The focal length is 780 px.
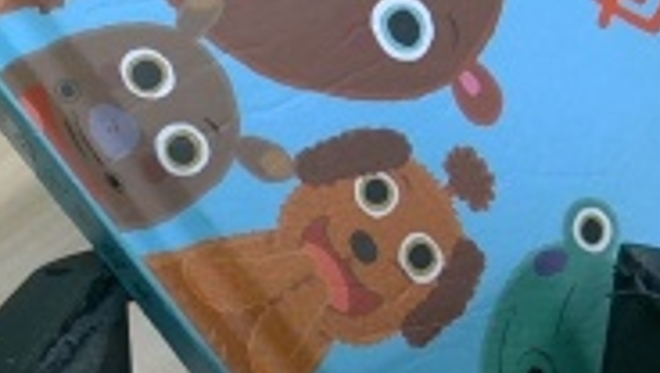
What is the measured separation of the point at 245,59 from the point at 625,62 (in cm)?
5.4

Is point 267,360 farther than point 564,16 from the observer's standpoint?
No

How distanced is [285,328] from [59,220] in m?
0.16

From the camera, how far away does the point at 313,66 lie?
9.3 centimetres

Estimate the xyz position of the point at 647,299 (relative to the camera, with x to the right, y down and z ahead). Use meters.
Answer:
(0.036, 0.013, 0.088)

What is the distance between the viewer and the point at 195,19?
89mm

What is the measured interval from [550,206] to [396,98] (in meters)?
0.03

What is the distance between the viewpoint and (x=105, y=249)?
87 millimetres

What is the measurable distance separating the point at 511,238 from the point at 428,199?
0.01 metres

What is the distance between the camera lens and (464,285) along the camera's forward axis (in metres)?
0.10

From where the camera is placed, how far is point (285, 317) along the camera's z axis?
8.7cm

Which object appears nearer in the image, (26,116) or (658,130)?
(26,116)

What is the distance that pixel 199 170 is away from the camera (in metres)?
0.09

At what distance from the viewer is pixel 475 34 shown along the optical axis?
10.1cm

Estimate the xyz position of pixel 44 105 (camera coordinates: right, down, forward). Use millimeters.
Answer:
(-30, -8, 81)

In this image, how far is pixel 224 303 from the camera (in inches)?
3.34

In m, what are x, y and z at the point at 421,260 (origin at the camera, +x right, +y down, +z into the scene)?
(0.011, 0.009, 0.094)

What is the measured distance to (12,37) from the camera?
0.08 metres

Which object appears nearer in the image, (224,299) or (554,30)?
(224,299)

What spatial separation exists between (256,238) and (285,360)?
1.4cm
